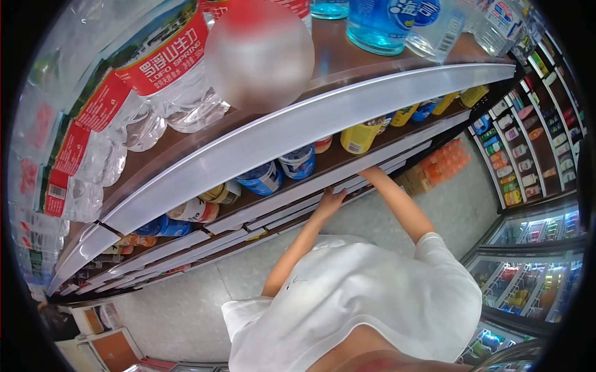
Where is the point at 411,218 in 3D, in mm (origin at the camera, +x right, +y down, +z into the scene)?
(257, 79, 382)

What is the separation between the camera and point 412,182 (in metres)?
1.069

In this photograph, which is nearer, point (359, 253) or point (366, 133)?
point (366, 133)

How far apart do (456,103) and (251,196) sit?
2.254 feet

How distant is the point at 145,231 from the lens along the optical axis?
260 millimetres

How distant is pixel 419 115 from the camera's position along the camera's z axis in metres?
0.377

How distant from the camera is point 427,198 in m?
1.328

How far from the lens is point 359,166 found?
42.4 centimetres

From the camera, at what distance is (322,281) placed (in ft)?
0.918

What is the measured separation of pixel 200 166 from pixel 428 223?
18.13 inches

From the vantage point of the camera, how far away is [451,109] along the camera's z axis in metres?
0.427

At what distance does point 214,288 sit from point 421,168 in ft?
5.772

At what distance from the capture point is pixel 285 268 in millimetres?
417

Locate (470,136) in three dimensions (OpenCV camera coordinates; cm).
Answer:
(175.1, -48.5, 133.4)

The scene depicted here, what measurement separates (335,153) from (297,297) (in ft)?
1.362

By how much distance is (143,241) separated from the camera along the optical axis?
0.337 metres

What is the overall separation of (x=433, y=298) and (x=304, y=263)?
9.63 inches

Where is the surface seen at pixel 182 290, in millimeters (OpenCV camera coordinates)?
(-1027, 935, 1251)

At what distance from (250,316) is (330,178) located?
321 mm
